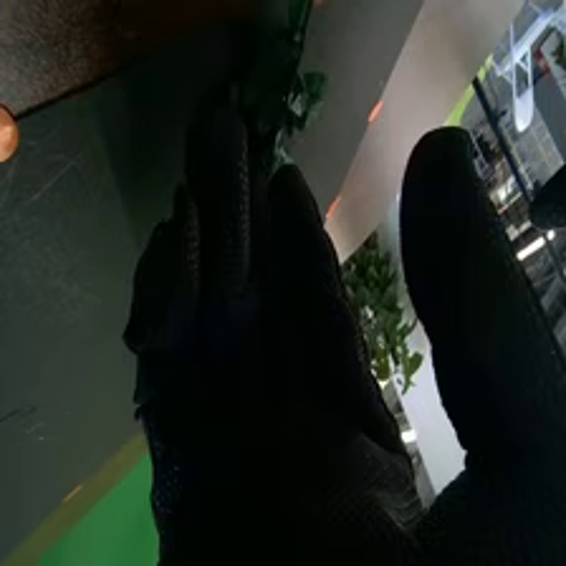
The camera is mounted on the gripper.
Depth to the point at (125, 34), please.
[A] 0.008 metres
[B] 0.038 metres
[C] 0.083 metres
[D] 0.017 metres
[C]

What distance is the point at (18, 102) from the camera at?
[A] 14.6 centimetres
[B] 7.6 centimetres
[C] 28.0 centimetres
[B]

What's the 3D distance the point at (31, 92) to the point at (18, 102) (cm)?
0.3 centimetres

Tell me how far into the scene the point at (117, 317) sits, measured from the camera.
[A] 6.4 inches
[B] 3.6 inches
[A]

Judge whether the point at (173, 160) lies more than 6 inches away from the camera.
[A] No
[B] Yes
[A]

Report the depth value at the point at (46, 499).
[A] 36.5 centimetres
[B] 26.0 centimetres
[B]

